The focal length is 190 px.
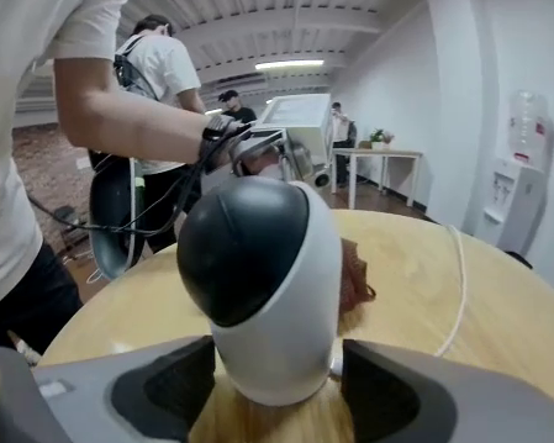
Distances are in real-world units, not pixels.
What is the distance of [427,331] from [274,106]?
260 mm

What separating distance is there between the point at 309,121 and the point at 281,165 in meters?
0.049

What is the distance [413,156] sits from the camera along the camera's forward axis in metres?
2.117

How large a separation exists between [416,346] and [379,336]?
3.3 cm

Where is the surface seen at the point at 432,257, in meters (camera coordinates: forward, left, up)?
(0.213, -0.217, -0.042)

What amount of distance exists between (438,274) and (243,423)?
0.252 metres

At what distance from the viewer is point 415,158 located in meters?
2.167

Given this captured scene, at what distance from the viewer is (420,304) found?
147 mm

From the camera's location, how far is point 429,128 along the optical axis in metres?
1.809

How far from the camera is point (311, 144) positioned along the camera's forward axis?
0.174m

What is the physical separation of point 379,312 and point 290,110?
216mm

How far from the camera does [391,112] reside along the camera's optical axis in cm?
252.5

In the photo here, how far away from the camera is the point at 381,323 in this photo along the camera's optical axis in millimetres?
139

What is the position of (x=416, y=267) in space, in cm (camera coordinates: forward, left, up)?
(20.0, -17.7, -5.2)

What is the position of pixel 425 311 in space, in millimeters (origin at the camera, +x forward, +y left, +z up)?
(138, -144, -81)

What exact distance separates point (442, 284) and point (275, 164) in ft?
0.739

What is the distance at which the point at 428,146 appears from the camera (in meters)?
1.890

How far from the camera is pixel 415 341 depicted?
0.373ft
